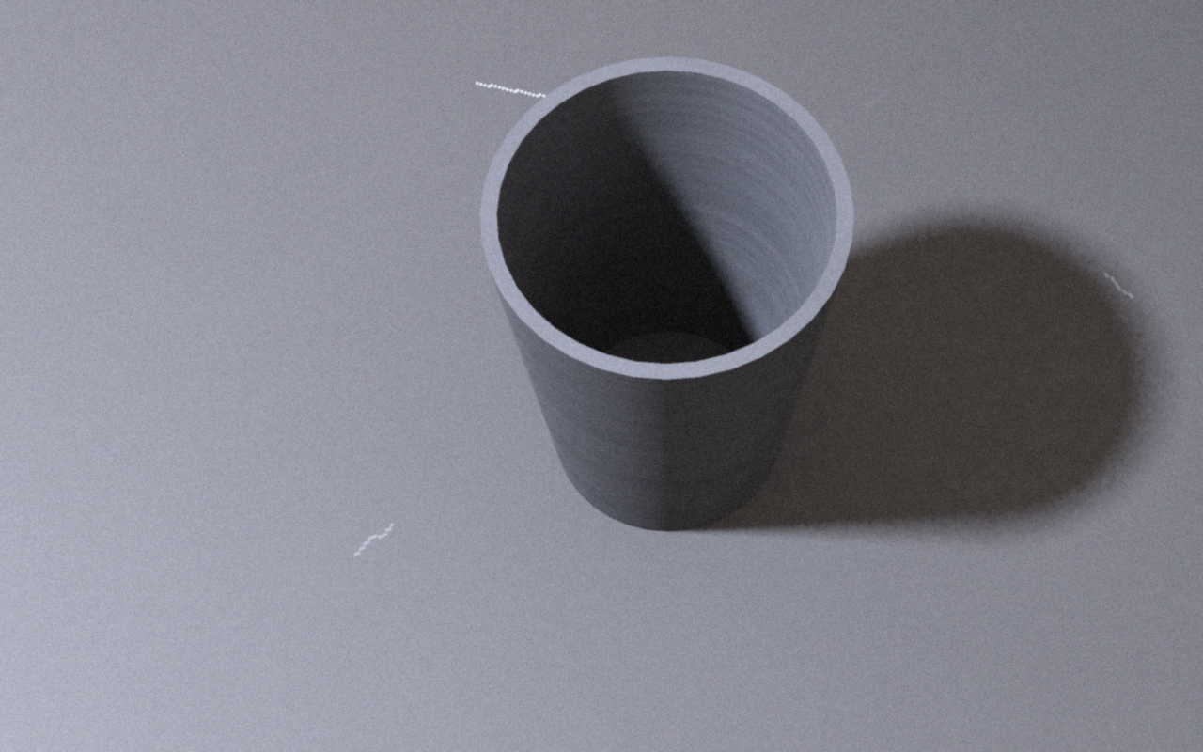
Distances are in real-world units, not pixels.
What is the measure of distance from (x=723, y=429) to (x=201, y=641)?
0.390ft

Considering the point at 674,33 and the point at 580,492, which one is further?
the point at 674,33

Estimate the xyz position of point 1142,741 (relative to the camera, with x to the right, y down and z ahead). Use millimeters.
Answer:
(105, 71, 546)

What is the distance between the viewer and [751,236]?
54.9cm

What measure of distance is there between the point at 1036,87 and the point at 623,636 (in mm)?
157

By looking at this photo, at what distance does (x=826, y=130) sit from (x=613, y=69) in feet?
0.346

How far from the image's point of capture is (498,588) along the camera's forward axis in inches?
22.22

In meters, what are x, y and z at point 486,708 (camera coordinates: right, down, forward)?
(-0.023, 0.065, 0.553)

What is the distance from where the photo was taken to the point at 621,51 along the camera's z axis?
623 mm

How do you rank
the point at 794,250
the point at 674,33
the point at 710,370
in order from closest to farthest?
the point at 710,370
the point at 794,250
the point at 674,33

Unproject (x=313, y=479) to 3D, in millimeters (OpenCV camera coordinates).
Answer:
(-59, 21, 577)

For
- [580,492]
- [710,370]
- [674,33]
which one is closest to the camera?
[710,370]

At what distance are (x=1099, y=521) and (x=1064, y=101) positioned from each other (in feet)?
0.329

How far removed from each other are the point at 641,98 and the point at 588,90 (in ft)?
0.039

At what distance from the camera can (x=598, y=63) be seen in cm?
62.2

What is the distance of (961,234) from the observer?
0.599 metres

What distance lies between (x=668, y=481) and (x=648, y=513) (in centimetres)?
2.1

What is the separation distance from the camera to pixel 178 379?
588 mm

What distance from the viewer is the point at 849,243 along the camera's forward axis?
499 mm

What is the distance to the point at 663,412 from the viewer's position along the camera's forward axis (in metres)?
0.504

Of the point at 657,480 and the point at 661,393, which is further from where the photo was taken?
the point at 657,480

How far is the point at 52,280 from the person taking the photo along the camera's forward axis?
1.967 feet

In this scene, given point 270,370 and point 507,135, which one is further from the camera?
point 270,370
